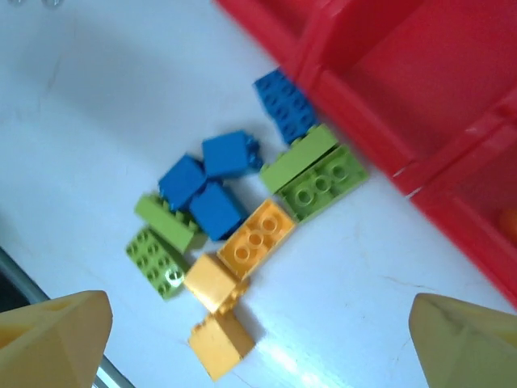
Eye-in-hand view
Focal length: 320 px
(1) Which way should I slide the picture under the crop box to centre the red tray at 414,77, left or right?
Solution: left
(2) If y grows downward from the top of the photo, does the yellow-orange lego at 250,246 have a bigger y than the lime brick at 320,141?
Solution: yes
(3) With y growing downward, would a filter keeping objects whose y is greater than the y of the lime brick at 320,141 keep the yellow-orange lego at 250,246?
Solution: yes
